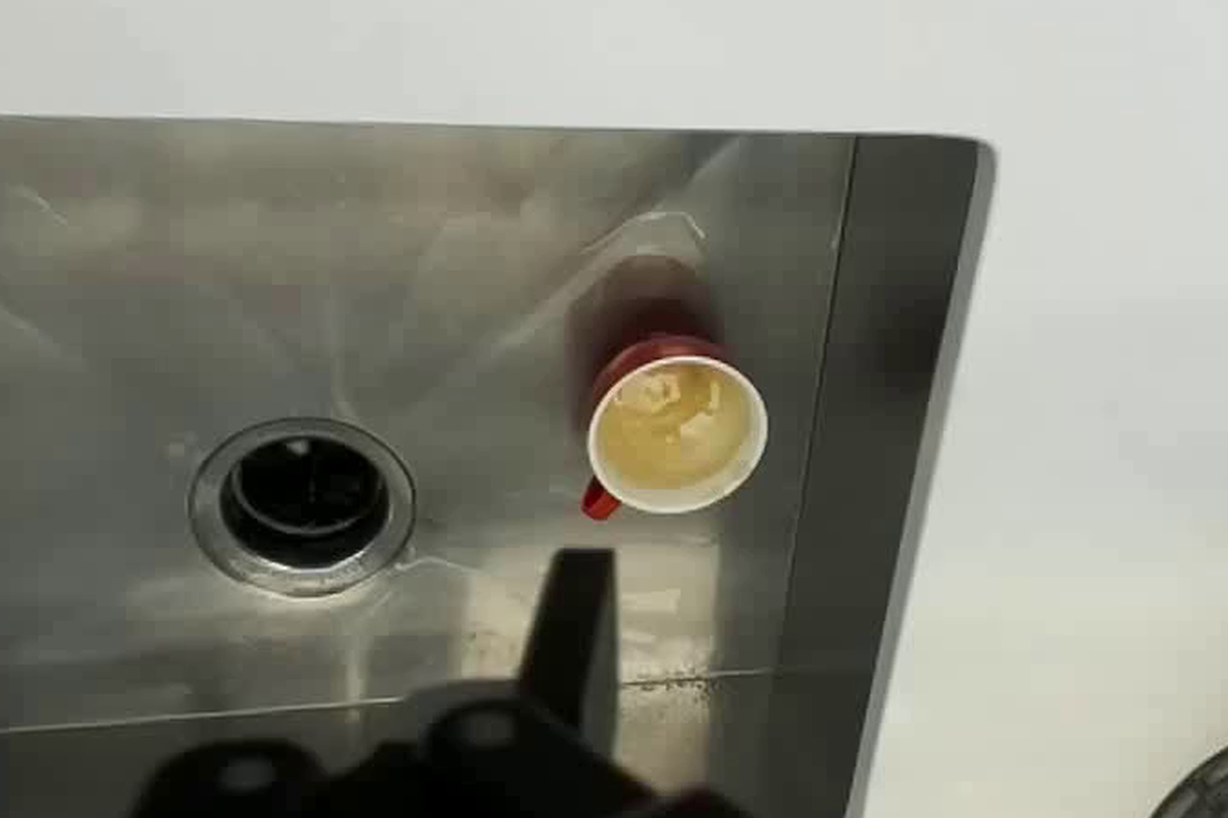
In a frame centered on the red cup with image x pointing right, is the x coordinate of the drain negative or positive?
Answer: Negative
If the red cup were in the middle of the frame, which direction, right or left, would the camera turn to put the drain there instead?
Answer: Left
